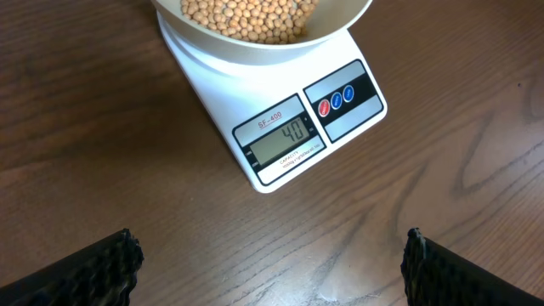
In the direction the fingers point, how far is the display ahead of the jaws?
1: 7 cm 2: 1 cm 3: 15 cm 4: 3 cm
Answer:
3
How far am I from the scale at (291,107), measured at the fingertips?
1: 7 cm 2: 16 cm
Answer:
2
Sighting down the gripper, is the display within 4.9 cm of that line?
1: No 2: Yes
Answer:
2
